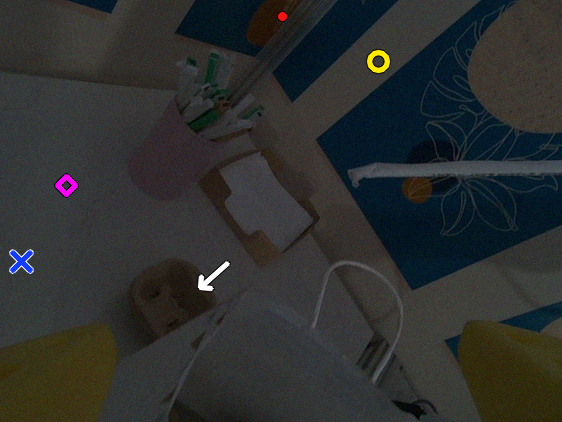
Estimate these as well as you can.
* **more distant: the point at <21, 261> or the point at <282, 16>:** the point at <282, 16>
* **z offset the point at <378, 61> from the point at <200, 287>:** 255 mm
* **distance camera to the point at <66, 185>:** 477 mm
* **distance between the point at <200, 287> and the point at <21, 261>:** 211 mm
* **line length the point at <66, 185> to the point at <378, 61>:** 635 mm
